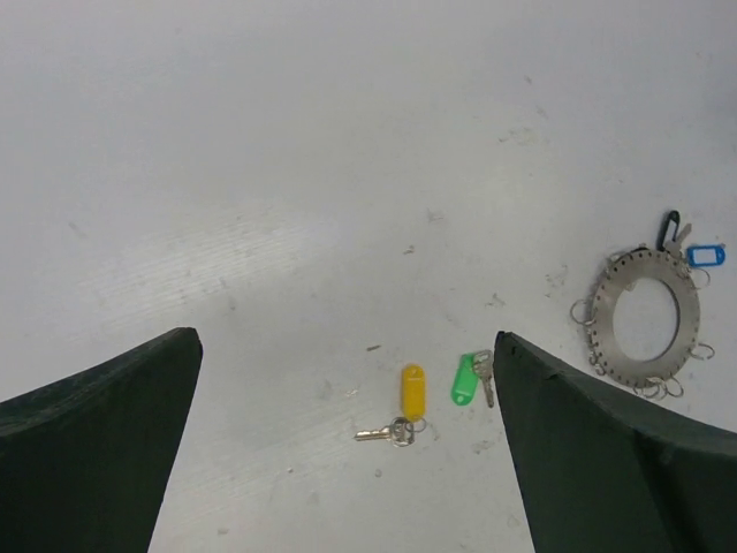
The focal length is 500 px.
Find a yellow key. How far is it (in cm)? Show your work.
Location: (413, 379)
Opposite edges: (413, 364), (413, 422)
Size in pixels = 422 − 364 = 58 px
True size ≈ 5.0 cm
Depth = focal length × true size / size in pixels = 500 × 5.0 / 58 = 43.1 cm
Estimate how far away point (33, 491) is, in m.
0.076
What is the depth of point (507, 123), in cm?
47.3
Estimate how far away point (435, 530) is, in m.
0.449
